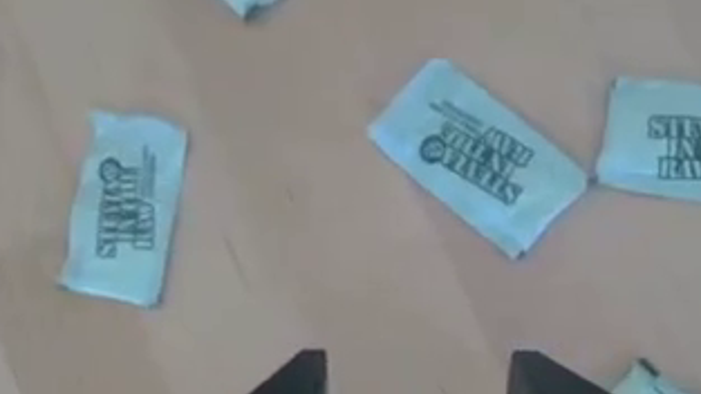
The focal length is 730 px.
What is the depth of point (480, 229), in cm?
21.8
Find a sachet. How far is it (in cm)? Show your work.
Pixel: (124, 209)
Endpoints: (109, 296), (141, 115)
Span in pixels = √((141 − 109)² + (296 − 115)²) = 184 px
Actual span ≈ 6.0 cm
Distance from the camera = focal length × actual span ÷ span in pixels = 730 × 6.0 ÷ 184 = 23.8 cm
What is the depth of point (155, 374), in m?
0.226
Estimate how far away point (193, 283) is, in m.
0.228
